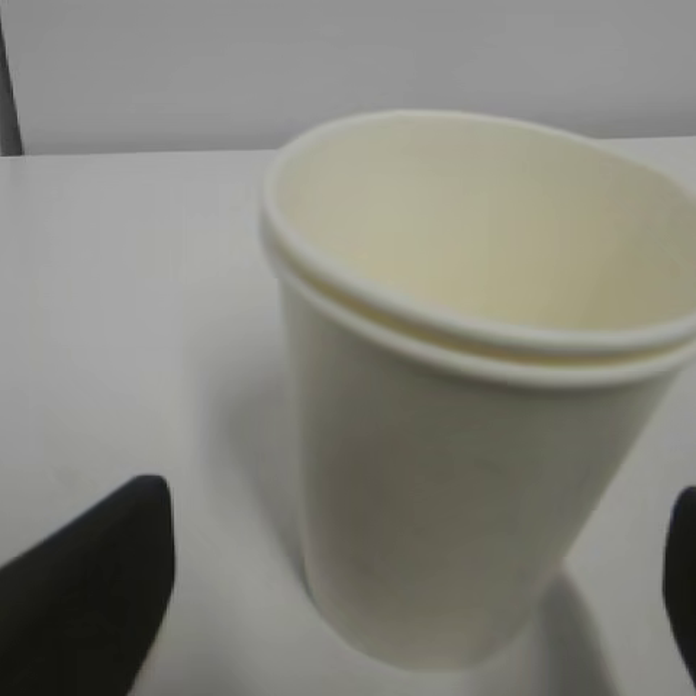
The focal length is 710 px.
The gripper is lined up with the cup at (x=499, y=286) once it moves 15 millimetres right and 27 millimetres up.
